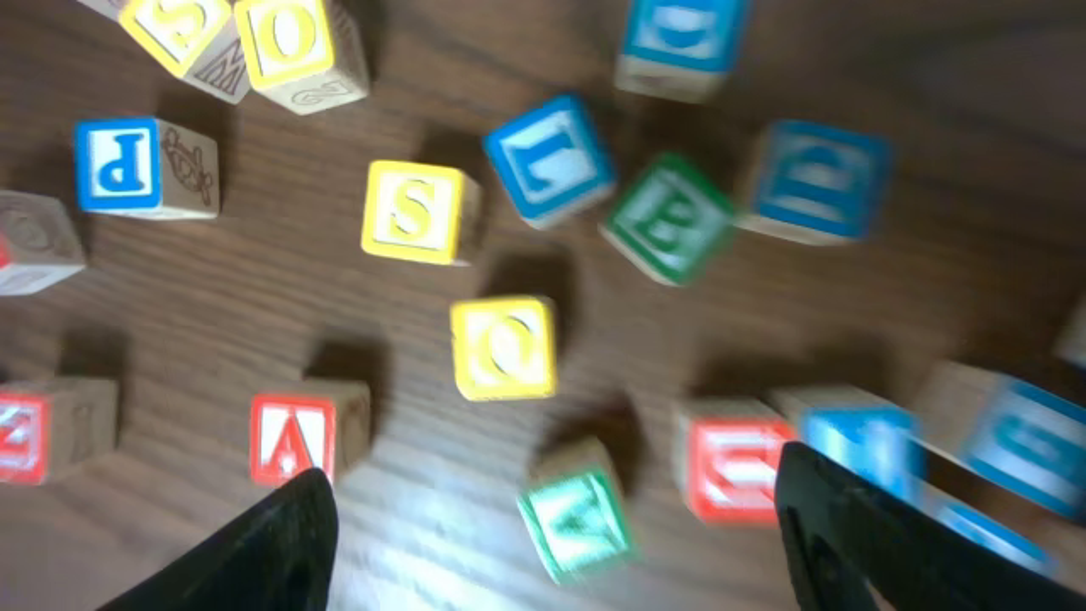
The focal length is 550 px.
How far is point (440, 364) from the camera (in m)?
0.21
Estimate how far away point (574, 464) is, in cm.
18.2
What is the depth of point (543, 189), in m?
0.17
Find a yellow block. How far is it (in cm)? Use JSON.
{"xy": [175, 26], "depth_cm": 17.8}
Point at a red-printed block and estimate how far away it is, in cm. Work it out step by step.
Location: (737, 447)
Opposite edges: (741, 420), (741, 521)
Span in pixels = 521 - 420 = 101 px
Real span ≈ 3.1 cm
Depth = focal length · real span / span in pixels = 550 · 3.1 / 101 = 16.9 cm
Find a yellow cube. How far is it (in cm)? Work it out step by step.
Location: (503, 328)
Opposite edges: (453, 351), (555, 345)
Span in pixels = √((555 - 453)² + (351 - 345)²) = 102 px
Real span ≈ 3.2 cm
Depth = focal length · real span / span in pixels = 550 · 3.2 / 102 = 17.3 cm
